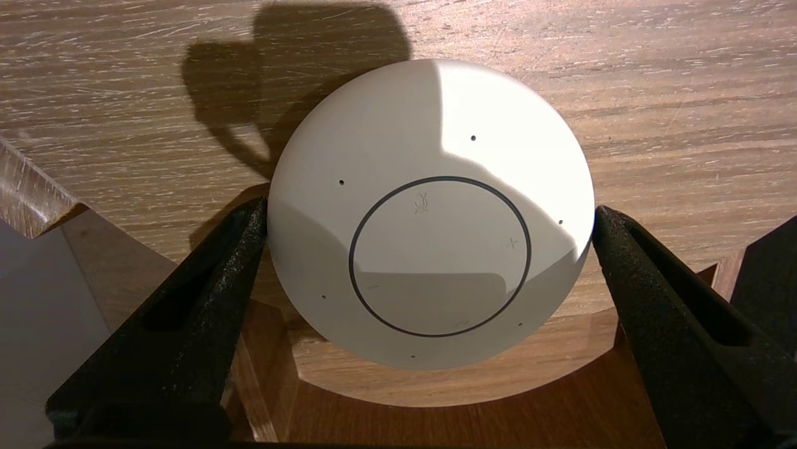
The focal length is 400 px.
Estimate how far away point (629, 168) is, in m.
0.14
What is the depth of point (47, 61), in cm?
11.5
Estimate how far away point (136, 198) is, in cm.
13.6
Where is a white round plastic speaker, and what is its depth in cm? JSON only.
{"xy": [433, 203], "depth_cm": 10.2}
